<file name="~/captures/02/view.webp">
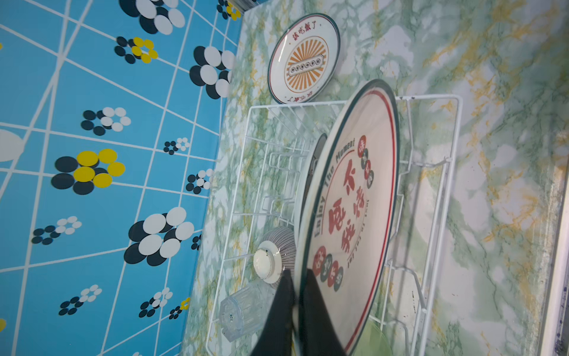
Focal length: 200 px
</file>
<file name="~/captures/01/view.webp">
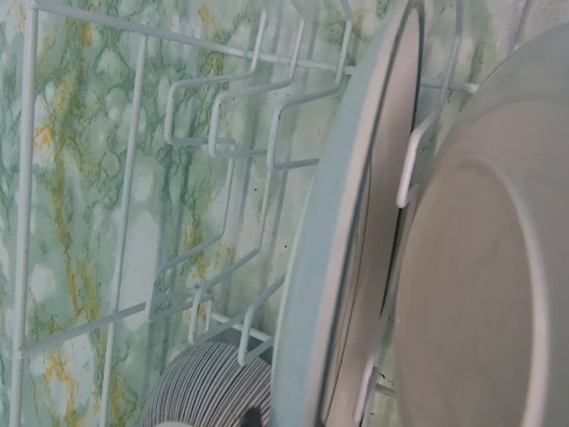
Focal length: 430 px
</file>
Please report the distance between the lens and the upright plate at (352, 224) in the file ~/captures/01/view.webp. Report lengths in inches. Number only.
2.8
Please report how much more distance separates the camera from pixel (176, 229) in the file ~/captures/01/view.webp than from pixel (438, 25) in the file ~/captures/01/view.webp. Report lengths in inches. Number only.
3.3
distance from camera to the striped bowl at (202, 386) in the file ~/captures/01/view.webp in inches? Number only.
9.3
